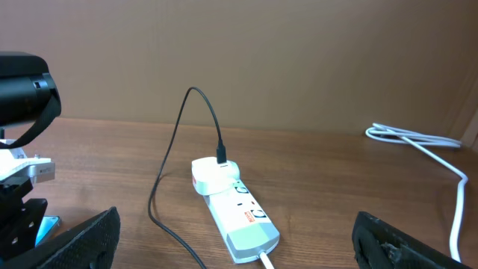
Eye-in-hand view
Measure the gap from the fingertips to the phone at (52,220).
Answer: roughly 13.4 inches
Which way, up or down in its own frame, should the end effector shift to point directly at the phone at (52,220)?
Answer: down
